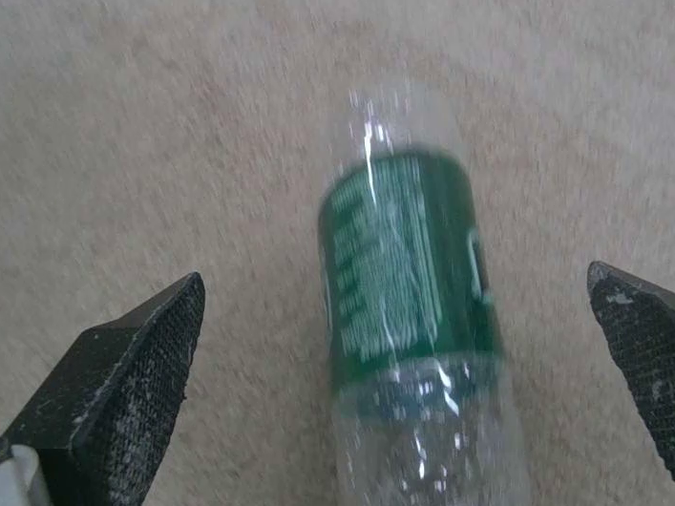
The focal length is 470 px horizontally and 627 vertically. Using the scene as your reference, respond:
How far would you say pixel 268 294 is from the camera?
20.9 centimetres

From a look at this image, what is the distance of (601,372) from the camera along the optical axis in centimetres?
19.5

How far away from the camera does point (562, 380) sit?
0.637ft

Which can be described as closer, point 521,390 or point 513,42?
point 521,390

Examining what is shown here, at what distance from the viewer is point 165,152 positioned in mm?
235

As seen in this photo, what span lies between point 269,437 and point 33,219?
0.136 m

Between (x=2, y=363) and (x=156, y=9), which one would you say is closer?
(x=2, y=363)

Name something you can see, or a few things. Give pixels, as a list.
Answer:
- bottle (404,255)

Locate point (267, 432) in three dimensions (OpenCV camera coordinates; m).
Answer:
(-0.028, 0.054, 0.187)

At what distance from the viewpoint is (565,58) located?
25.6cm

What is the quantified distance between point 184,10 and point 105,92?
0.185ft

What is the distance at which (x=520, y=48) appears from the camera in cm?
25.8

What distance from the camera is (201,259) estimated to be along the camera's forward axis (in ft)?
0.703

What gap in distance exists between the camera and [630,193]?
0.228 m

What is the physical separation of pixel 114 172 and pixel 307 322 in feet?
0.365

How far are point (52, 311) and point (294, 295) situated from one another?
10.4 cm

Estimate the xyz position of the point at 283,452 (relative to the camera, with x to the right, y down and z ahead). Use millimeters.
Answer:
(-21, 60, 184)

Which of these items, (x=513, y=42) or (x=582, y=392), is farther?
(x=513, y=42)
